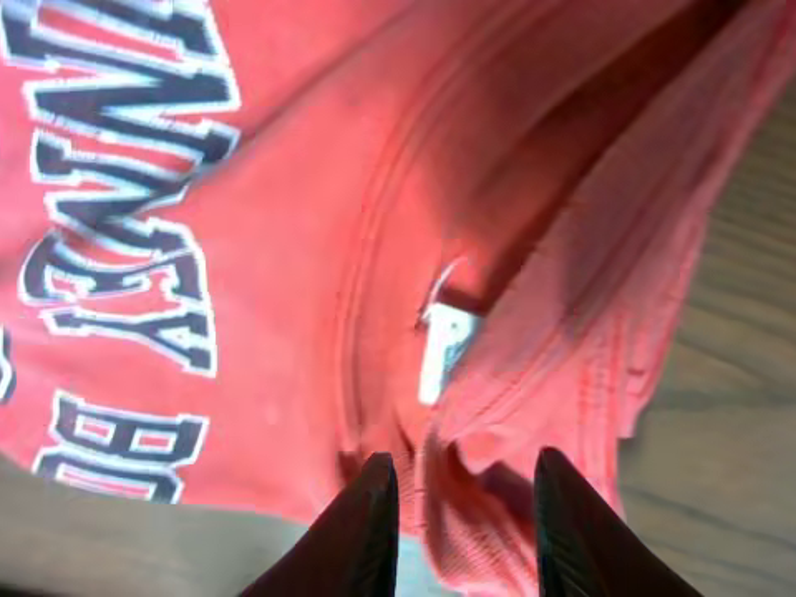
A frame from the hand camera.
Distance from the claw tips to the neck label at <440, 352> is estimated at 7.9 cm.
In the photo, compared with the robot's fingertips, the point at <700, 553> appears lower.
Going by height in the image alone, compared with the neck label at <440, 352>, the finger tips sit lower.
